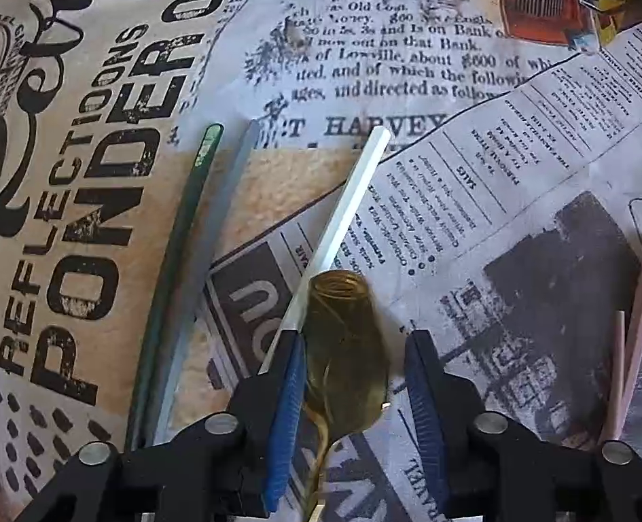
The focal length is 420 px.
The camera is separated from the point at (x=291, y=76) by 6.7 inches.
Of the point at (x=215, y=109) and the point at (x=569, y=378), nearest the camera position is the point at (x=569, y=378).
In this image, the depth of the point at (x=632, y=36) is roughly 6.0 inches.
